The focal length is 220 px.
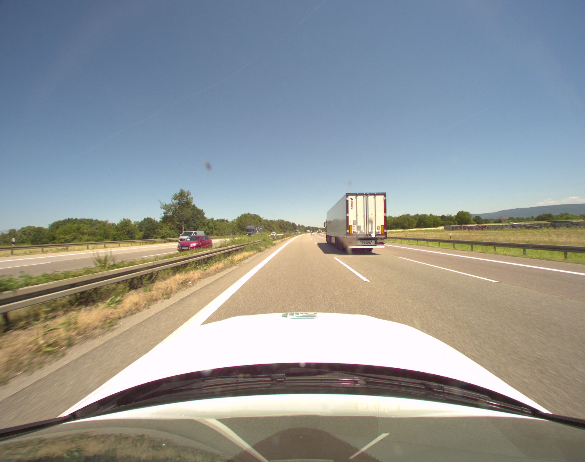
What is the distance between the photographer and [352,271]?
27.6ft

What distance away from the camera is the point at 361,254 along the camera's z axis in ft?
47.9

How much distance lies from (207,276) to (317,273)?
3898 millimetres

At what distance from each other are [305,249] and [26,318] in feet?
52.5

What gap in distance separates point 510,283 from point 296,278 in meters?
6.13

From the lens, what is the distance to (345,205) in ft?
47.7

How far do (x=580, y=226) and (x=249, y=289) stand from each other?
73691 mm

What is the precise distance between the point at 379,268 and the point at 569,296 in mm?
4865

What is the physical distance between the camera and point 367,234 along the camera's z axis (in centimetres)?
1318

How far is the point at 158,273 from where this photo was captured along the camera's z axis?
6661 millimetres

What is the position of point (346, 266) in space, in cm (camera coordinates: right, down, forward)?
(220, 157, 960)

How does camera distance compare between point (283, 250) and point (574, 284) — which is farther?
point (283, 250)

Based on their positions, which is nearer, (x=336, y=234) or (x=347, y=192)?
(x=347, y=192)

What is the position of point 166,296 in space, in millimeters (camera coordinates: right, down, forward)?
(-3101, 1572, 5209)

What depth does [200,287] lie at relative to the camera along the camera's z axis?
6.25 meters

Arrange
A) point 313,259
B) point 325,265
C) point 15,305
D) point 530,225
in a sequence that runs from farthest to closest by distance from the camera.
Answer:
point 530,225 > point 313,259 > point 325,265 > point 15,305

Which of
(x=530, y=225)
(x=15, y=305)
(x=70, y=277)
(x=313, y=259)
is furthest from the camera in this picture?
(x=530, y=225)

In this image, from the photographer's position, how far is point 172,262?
730cm

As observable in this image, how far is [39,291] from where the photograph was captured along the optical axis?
11.8ft

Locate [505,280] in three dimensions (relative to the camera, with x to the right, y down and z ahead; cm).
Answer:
(636, 152, 666)

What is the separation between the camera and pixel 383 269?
28.6 ft

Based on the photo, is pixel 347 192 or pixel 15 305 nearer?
pixel 15 305

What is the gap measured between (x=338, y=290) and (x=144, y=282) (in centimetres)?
527
